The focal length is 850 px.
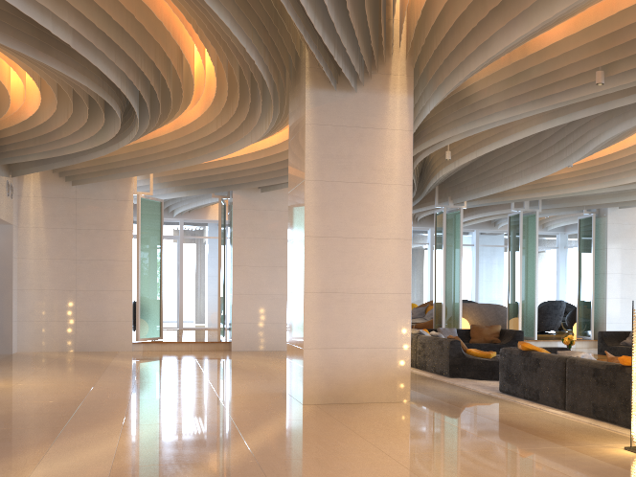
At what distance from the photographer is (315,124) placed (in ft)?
31.7

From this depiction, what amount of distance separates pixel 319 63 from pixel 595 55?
9.61ft

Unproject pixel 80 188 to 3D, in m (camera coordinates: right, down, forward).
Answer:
(-4.98, -1.03, 18.79)

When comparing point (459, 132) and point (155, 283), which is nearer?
point (459, 132)

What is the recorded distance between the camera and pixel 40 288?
18496 millimetres

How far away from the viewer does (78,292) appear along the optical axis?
18619mm

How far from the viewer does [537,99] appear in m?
10.2

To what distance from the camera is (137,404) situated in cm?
948

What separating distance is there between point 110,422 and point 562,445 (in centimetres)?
418

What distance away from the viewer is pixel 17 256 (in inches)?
727

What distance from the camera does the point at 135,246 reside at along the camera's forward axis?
1030 inches

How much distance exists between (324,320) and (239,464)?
3.59 m

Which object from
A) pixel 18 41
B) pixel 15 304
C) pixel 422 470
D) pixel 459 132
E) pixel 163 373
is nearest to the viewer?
pixel 422 470

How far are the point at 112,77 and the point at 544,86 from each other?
191 inches

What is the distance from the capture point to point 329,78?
9.20 meters

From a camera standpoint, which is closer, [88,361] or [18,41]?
[18,41]

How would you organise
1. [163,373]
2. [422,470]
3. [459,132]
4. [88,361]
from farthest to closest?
[88,361]
[163,373]
[459,132]
[422,470]

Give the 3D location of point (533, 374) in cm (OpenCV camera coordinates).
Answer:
(246, 154, 943)

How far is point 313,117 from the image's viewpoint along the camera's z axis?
380 inches

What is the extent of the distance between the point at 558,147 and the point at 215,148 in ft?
18.6

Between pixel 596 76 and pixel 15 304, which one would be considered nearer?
pixel 596 76

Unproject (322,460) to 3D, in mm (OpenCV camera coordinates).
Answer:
(27, 1627, 6164)

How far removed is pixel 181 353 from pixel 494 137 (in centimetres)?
846
